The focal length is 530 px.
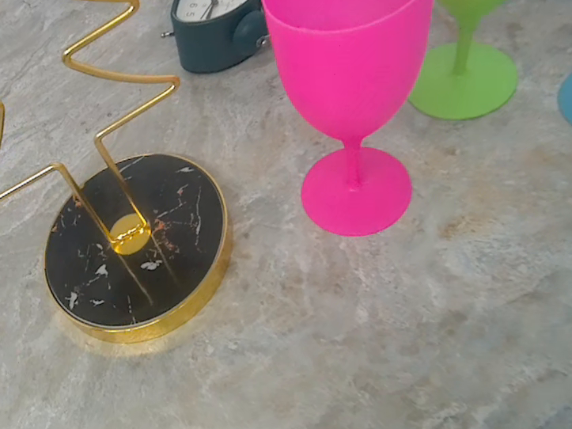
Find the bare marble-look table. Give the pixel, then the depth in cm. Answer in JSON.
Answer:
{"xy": [317, 419], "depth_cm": 33.7}

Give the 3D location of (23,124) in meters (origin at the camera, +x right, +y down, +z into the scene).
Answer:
(-0.281, -0.092, 0.523)

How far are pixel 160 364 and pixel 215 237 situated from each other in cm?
9.5

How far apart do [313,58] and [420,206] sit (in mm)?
164

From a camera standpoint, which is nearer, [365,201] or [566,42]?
[365,201]

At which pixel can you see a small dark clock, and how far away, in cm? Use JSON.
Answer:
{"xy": [214, 17], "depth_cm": 48.7}

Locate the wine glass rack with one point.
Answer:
[135, 247]

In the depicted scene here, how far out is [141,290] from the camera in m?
0.375

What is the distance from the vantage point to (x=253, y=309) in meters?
0.381

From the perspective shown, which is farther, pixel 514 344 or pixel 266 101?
pixel 266 101

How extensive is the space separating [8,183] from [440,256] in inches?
15.08

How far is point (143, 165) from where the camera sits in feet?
1.442

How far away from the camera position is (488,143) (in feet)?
1.419

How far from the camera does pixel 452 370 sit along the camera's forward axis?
34.8 cm

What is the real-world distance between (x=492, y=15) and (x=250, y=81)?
195 mm

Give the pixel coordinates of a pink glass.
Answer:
(349, 33)

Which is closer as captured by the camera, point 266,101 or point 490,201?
point 490,201

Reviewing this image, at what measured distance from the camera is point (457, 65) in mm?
454

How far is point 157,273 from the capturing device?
38.1cm

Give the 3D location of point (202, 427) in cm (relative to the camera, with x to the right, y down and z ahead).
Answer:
(-5.5, 13.0, 33.8)

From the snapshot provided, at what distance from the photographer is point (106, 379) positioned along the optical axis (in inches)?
14.24
